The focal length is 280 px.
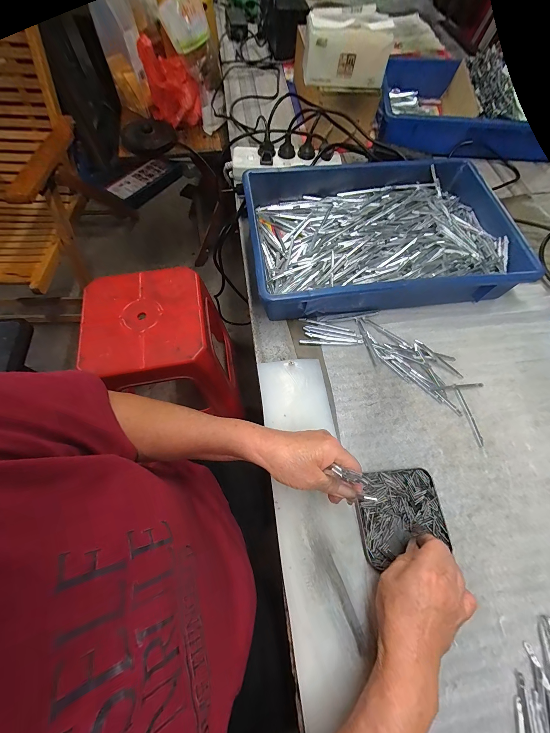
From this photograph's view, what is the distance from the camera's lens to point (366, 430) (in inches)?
14.96

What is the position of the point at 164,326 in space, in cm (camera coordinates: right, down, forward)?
(-25.2, -9.1, 63.1)

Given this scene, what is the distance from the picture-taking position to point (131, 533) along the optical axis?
20.1 centimetres

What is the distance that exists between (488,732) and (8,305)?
1496 mm

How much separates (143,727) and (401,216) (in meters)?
0.648

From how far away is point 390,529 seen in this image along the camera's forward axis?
32.9cm

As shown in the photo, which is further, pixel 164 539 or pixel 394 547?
pixel 394 547

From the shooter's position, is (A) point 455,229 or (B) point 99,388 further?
(A) point 455,229

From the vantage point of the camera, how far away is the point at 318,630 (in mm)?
287

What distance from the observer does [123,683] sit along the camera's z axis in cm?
15.5

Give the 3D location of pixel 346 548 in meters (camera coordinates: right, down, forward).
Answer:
(0.082, 0.208, 0.315)

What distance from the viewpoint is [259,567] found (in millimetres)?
463

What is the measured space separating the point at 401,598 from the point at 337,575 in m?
0.075

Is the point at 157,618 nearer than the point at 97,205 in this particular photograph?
Yes

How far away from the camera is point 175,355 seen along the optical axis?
1.952ft

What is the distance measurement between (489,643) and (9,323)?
34.08 inches

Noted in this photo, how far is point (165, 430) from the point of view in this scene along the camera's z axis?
0.946 ft

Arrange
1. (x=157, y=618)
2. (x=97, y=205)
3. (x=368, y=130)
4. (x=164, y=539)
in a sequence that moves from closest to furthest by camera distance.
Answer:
(x=157, y=618), (x=164, y=539), (x=368, y=130), (x=97, y=205)

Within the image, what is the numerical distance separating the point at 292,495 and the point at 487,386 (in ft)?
1.080

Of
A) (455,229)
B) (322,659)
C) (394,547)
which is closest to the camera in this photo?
(322,659)

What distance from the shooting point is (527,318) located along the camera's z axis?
45.0 cm

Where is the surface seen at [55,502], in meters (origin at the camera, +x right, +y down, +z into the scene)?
(-0.134, 0.083, 0.168)

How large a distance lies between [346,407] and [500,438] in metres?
0.211
